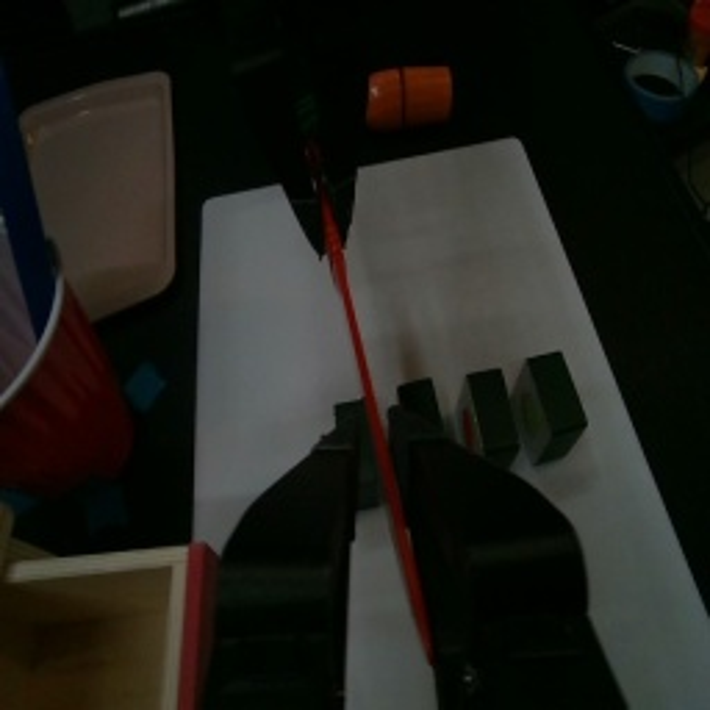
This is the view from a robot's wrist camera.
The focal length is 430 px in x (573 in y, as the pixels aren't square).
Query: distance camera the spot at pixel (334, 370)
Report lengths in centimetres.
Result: About 26 cm from the camera.
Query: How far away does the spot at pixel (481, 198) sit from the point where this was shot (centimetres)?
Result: About 31 cm.
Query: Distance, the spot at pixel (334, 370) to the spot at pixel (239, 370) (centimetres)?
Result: About 6 cm apart.
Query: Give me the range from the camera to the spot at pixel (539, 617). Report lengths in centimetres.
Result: It's roughly 7 cm from the lens.
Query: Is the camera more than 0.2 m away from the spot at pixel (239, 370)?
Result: Yes
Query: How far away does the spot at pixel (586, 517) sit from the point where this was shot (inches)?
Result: Around 8 in.
